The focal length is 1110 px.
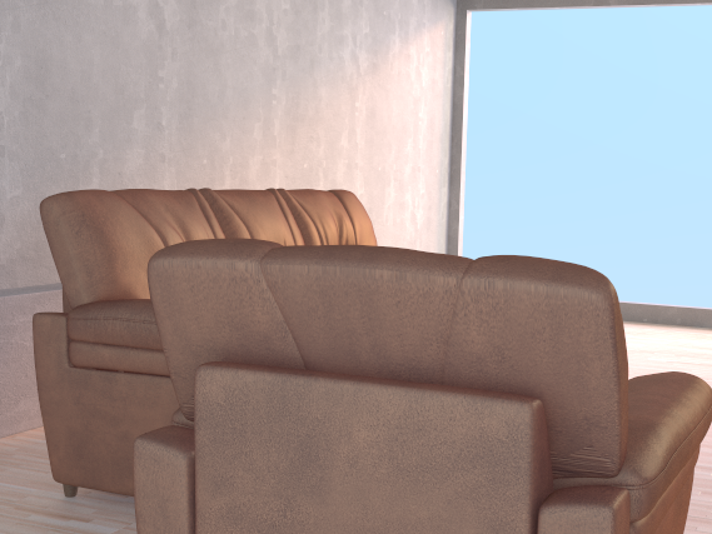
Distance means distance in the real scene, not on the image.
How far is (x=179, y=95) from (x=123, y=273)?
7.04 ft

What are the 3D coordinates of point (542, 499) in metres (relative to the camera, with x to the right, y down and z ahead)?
(0.30, 0.37, 1.76)

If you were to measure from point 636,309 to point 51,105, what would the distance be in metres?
4.94

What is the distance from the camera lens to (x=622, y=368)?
1.71 metres

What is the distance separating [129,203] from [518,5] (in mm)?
5446

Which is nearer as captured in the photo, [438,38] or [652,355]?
[652,355]

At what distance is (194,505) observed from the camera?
2.01 meters

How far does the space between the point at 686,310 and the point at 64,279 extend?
5.65 metres

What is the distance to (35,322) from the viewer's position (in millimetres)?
3437

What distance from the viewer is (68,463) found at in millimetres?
3467

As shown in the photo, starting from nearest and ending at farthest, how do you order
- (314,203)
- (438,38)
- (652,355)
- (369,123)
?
(314,203)
(652,355)
(369,123)
(438,38)

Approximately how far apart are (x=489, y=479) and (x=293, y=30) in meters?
4.96

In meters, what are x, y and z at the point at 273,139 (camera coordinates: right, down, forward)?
(-0.46, -0.72, 6.24)

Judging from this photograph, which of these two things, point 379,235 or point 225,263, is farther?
point 379,235

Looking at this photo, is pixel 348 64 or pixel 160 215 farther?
pixel 348 64

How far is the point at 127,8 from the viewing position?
5012 mm

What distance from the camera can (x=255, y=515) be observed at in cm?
193

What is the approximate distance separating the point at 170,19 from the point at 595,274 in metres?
4.02

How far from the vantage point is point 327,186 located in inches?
270

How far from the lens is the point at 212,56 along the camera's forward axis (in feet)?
18.5

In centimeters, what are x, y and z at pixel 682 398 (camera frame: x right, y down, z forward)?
(65, 26, 220)

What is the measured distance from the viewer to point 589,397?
173 centimetres

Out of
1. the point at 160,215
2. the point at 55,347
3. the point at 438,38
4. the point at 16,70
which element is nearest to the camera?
the point at 55,347
